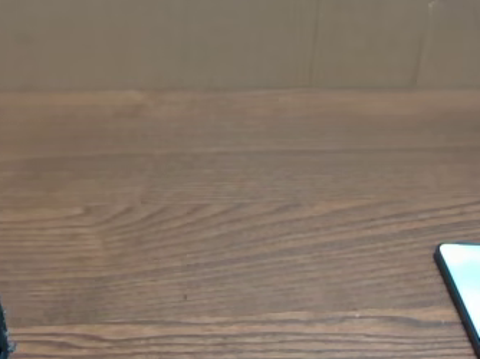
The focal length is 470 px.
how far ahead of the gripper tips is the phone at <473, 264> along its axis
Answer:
~7.6in
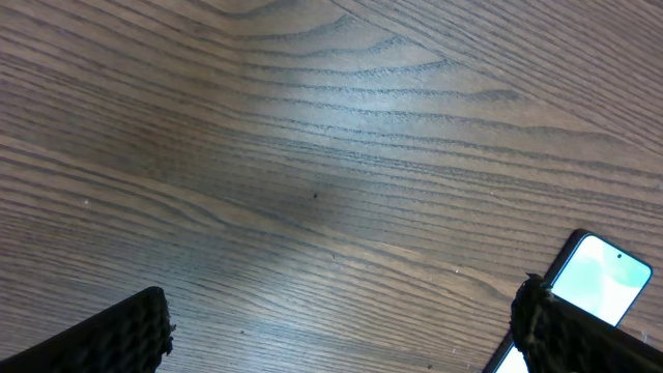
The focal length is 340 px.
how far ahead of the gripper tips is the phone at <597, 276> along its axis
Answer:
~4.7in
